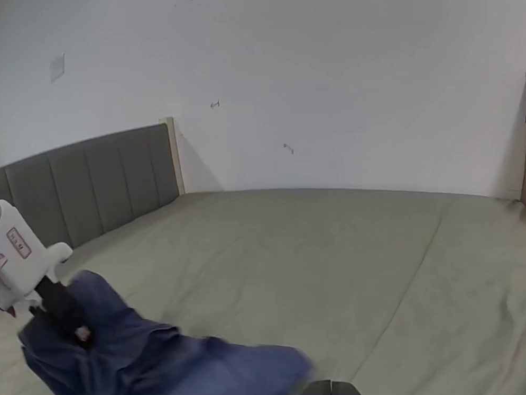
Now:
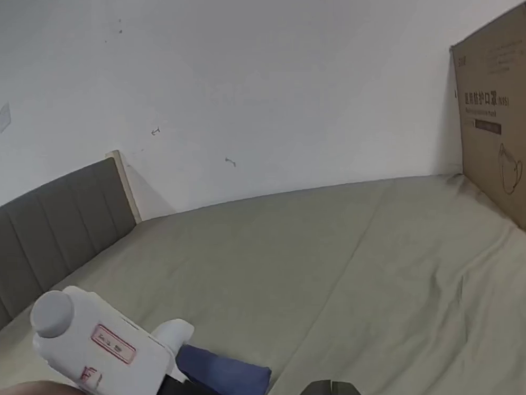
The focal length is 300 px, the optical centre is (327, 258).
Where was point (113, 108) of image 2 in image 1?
[173, 74]
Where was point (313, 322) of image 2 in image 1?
[381, 332]
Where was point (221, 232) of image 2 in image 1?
[274, 218]
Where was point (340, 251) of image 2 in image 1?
[405, 260]
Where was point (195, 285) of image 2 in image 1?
[247, 270]
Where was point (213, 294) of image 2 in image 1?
[267, 282]
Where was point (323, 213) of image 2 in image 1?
[383, 217]
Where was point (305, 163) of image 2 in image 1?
[366, 163]
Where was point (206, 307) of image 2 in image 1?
[259, 295]
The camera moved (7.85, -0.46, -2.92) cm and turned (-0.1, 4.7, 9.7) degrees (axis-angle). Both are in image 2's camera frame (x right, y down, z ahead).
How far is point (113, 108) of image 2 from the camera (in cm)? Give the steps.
In image 1: (173, 74)
Lens distortion: too large to triangulate
Estimated depth ≈ 107.8 cm
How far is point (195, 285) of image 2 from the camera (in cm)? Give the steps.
In image 1: (247, 270)
Lens distortion: too large to triangulate
Estimated depth ≈ 60.0 cm
